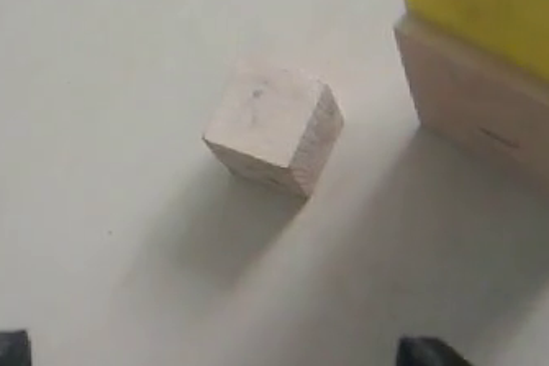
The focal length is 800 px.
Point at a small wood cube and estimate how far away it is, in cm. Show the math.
Position in the image: (274, 128)
Edge pixels: (223, 101), (330, 152)
Span in pixels = sqrt((330 - 223)^2 + (152 - 101)^2) = 119 px
Physical span ≈ 5.1 cm
Depth = focal length * physical span / span in pixels = 800 * 5.1 / 119 = 34.3 cm
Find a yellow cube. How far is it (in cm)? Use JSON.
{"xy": [544, 5], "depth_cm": 20.7}
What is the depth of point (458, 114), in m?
0.296
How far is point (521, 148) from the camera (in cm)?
28.4
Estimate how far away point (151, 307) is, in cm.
35.0
